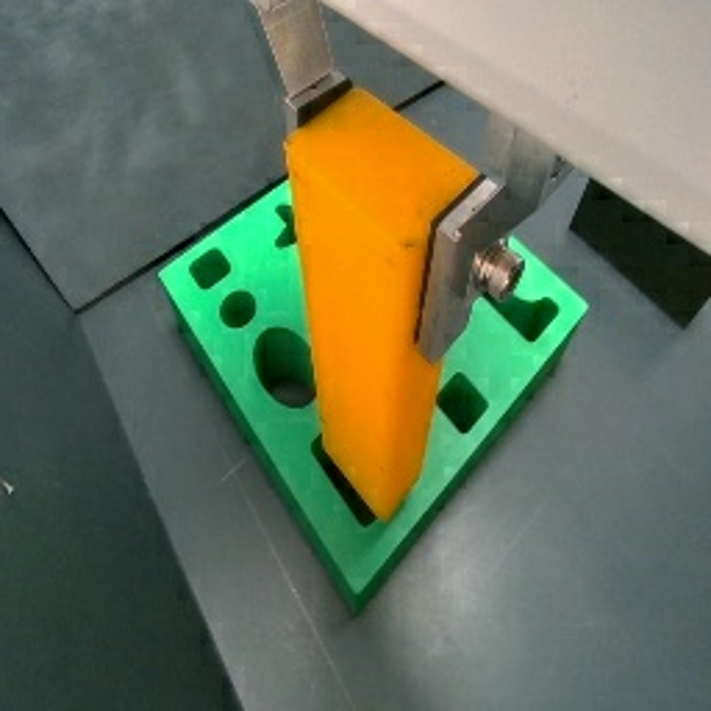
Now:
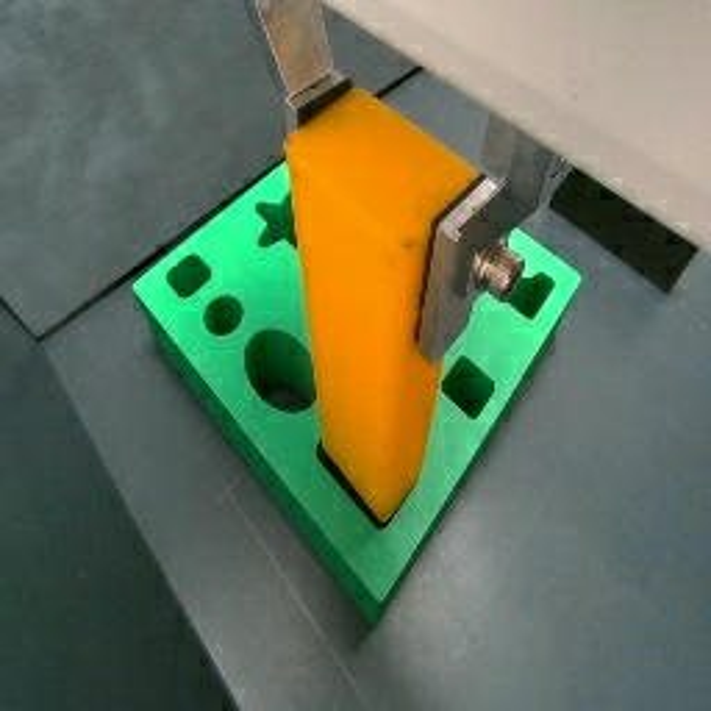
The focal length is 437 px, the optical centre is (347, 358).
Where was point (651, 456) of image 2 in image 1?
[646, 491]
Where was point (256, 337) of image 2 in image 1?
[267, 334]
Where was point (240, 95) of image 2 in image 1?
[271, 97]
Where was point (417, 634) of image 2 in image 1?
[396, 629]
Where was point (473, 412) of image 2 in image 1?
[469, 426]
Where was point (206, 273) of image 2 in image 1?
[226, 267]
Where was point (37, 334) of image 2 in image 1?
[75, 308]
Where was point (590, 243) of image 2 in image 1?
[608, 269]
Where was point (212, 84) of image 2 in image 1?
[245, 85]
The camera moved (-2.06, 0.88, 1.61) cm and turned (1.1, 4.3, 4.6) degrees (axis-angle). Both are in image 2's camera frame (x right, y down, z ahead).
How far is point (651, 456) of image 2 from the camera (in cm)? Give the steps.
Same point in image 1: (646, 491)
Lens distortion: small, but non-square pixels can throw off triangulation
Depth by eye ≈ 30.9 cm
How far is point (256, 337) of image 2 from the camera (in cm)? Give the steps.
Same point in image 1: (267, 334)
Lens distortion: small
With the camera's turn undone = (267, 334) rotated by (-1.1, -4.3, -4.6) degrees = (231, 350)
Shift in x = 231 - 256 = -25 px
Pixels from centre = 231 - 347 = -116 px
Depth = (focal length · move right - pixels from centre · move ahead) / shift = (437 · (-2.06) - (-116) · 1.61) / (-25) = (-900.22 - (-186.76)) / (-25) = -713.46 / (-25) = 28.5 cm
